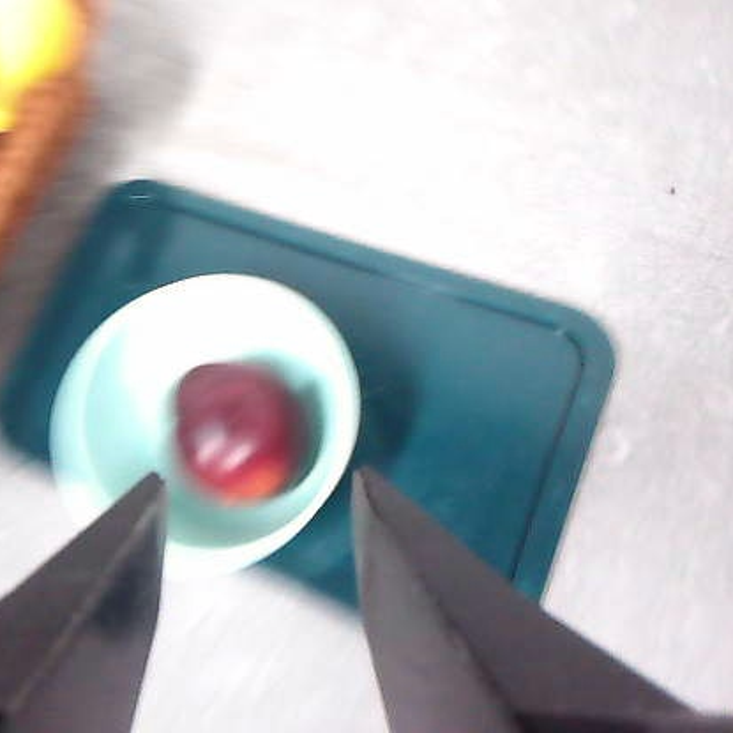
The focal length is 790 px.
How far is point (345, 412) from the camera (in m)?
0.32
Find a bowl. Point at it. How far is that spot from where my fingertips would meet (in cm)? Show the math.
Where the fingertips would meet: at (262, 498), depth ~ 12.3 cm
Bowl: at (113, 410), depth ~ 34.1 cm
Ahead = object depth - fingertip depth = 34.1 - 12.3 = 21.8 cm
Right of the fingertips ~ -6.2 cm
Down from the fingertips ~ 1.5 cm
Distance = sqrt(ahead**2 + right**2 + down**2) = sqrt(21.8**2 + (-6.2)**2 + 1.5**2) = 22.7 cm
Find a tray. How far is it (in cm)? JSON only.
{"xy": [483, 375], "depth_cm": 35.5}
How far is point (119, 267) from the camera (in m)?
0.41
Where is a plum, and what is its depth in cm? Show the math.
Pixel: (239, 423)
Opposite edges: (240, 362), (240, 502)
Span in pixels = 502 - 362 = 140 px
Physical span ~ 5.5 cm
Distance from the camera = focal length * physical span / span in pixels = 790 * 5.5 / 140 = 31.0 cm
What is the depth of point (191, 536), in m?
0.33
